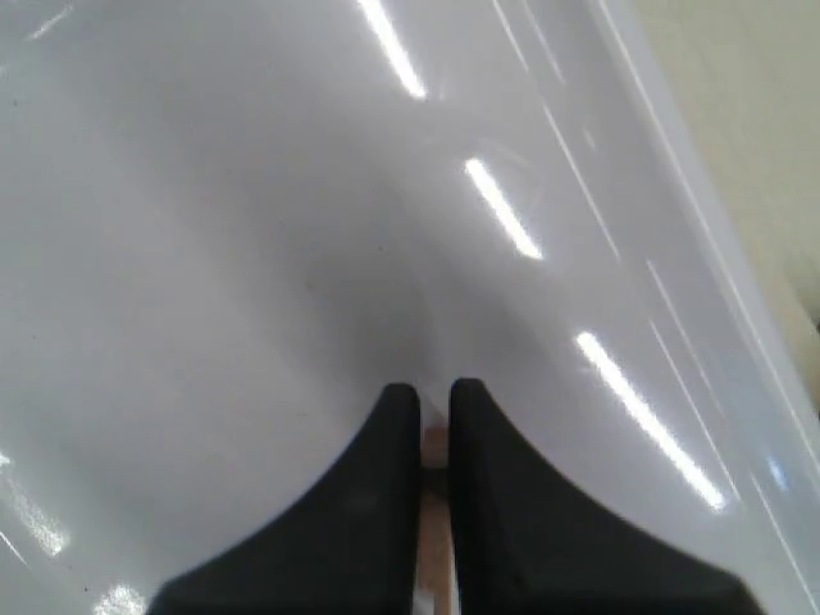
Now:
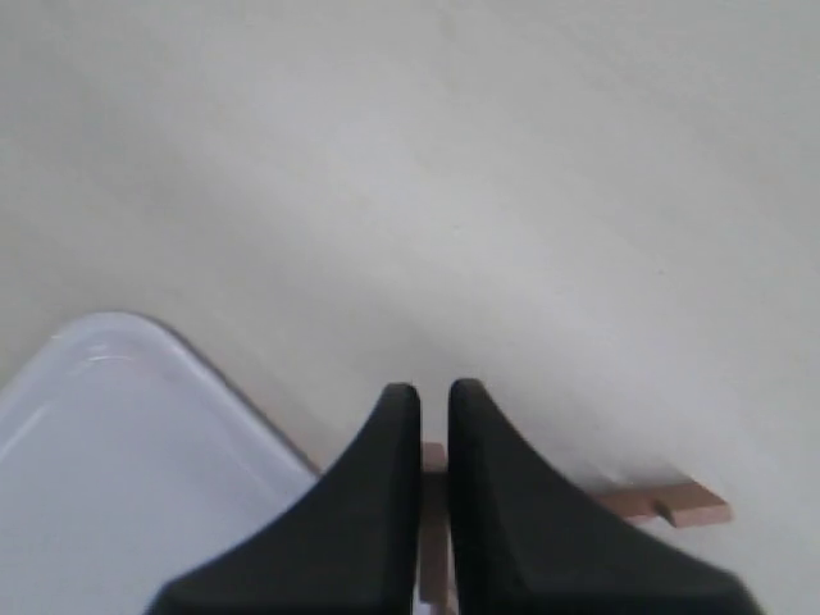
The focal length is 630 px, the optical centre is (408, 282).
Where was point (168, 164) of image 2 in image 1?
out of view
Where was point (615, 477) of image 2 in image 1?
out of view
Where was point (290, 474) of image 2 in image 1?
[658, 173]
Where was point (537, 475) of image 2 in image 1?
on the gripper
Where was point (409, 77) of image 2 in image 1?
out of view
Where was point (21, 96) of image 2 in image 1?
out of view
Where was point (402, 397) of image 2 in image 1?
on the gripper
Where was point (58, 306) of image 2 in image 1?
out of view
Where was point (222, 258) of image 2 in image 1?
out of view
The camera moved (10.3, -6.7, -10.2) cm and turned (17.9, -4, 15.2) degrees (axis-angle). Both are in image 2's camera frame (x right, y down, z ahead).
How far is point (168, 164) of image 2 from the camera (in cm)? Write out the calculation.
Match in image 1: out of view, so can't triangulate
Estimated depth ≈ 24.5 cm
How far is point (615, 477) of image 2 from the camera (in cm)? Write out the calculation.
Match in image 1: out of view, so can't triangulate
Estimated depth ≈ 22.9 cm
